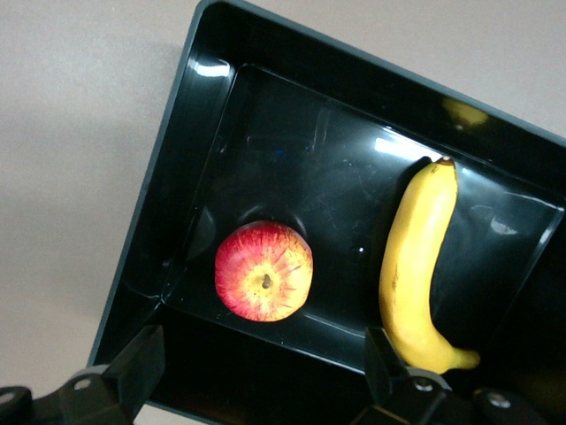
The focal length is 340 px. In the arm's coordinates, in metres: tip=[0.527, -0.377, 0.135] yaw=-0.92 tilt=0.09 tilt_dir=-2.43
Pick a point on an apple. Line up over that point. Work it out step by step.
Apple: pixel (263, 260)
Going straight down, the gripper lands at: (270, 287)
Gap right in the image ≈ -0.003 m
Gap up in the image ≈ 0.019 m
Image right, in the arm's axes = (cos(yaw), sin(yaw)) = (cos(-0.92), sin(-0.92)) = (0.606, -0.796)
Image up, in the arm's axes = (-sin(yaw), cos(yaw)) = (0.796, 0.606)
Move = gap right × image right + gap up × image up = -0.003 × (0.606, -0.796) + 0.019 × (0.796, 0.606) = (0.013, 0.014) m
Goal = tip + move = (0.527, -0.377) + (0.013, 0.014) = (0.540, -0.363) m
Distance to move = √(0.013² + 0.014²) = 0.019 m
Lined up before moving (within 0.02 m)? 0.019 < 0.02, so yes
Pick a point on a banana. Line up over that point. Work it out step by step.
Banana: pixel (423, 216)
Going straight down, the gripper lands at: (270, 287)
Gap right in the image ≈ 0.114 m
Gap up in the image ≈ 0.043 m
Image right, in the arm's axes = (cos(yaw), sin(yaw)) = (cos(-0.92), sin(-0.92)) = (0.606, -0.796)
Image up, in the arm's axes = (-sin(yaw), cos(yaw)) = (0.796, 0.606)
Move = gap right × image right + gap up × image up = 0.114 × (0.606, -0.796) + 0.043 × (0.796, 0.606) = (0.103, -0.065) m
Goal = tip + move = (0.527, -0.377) + (0.103, -0.065) = (0.630, -0.442) m
Distance to move = √(0.103² + (-0.065)²) = 0.122 m
Lined up before moving (within 0.02 m)? 0.122 ≥ 0.02, so no
